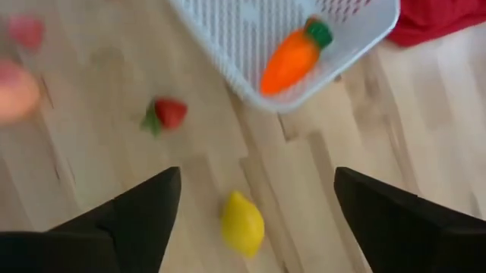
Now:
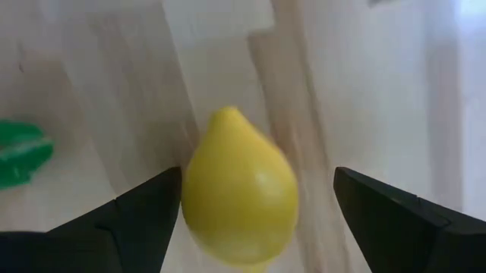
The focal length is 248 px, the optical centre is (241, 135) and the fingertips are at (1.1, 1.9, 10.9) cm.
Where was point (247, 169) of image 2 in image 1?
[244, 215]
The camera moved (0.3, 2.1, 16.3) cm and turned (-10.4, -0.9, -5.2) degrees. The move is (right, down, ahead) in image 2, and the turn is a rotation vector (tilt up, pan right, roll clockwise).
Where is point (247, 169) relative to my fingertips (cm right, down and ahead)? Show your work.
Same point in image 1: (244, 215)
Lens distortion: small
Without the rotation = (244, 215) rotated by (10.4, 0.9, 5.2) degrees = (243, 168)
Shift in x = 243 - 247 = -4 px, too small to triangulate
Depth by eye ≈ 8.8 cm
Right of the camera = (x - centre x) · depth / focal length = (247 - 241) · 8.8 / 248 = 0.2 cm
Down from the camera = (y - centre y) · depth / focal length = (169 - 135) · 8.8 / 248 = 1.2 cm
From the fingertips = (right, down, depth) - fingertips = (0.2, 1.2, 8.8) - (1.1, 1.9, 10.9) = (-0.9, -0.7, -2.1) cm
Between the fingers? maybe
